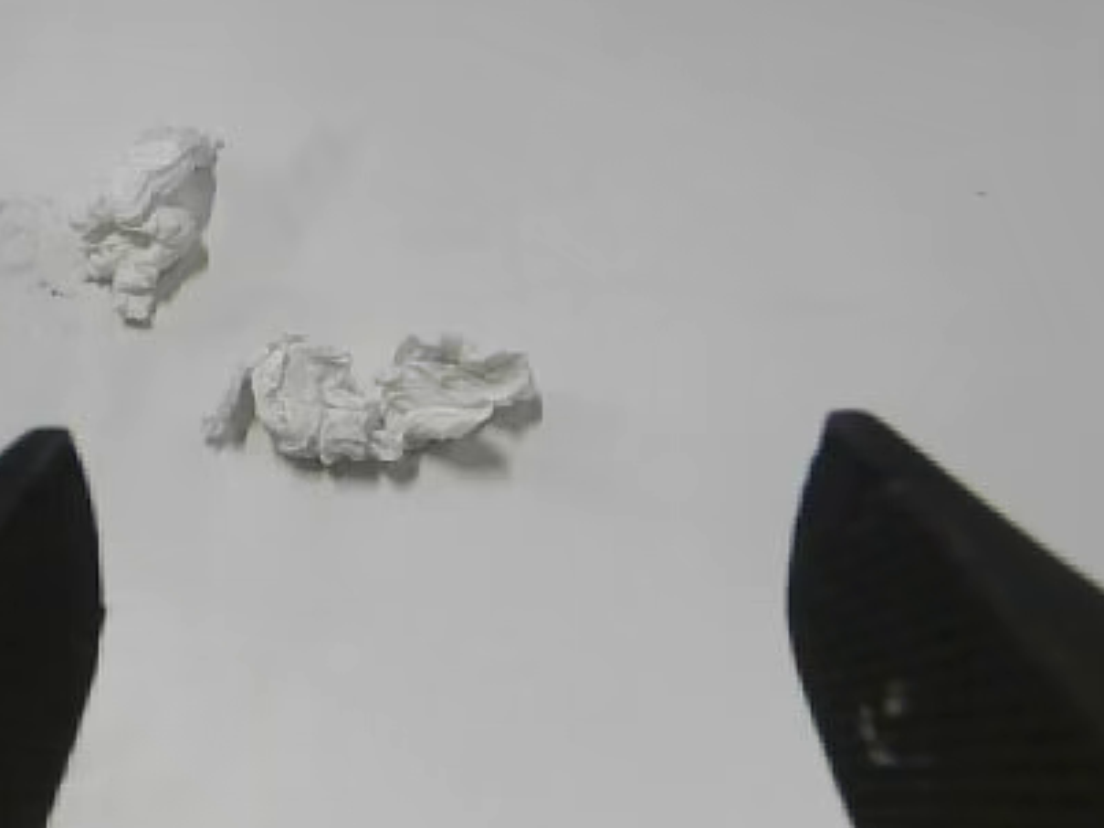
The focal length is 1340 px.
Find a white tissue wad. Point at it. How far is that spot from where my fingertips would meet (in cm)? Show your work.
Where the fingertips would meet: pixel (455, 533), depth ≈ 12.1 cm
White tissue wad: pixel (442, 390), depth ≈ 41.0 cm
Forward = object depth - fingertip depth = 41.0 - 12.1 = 28.9 cm
Right of the fingertips ≈ -0.7 cm
Down from the fingertips ≈ 1.7 cm
Straight-line distance = √(forward² + right² + down²) = √(28.9² + (-0.7)² + 1.7²) = 29.0 cm
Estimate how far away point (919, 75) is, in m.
0.532
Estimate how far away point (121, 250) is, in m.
0.440
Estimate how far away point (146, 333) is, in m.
0.423
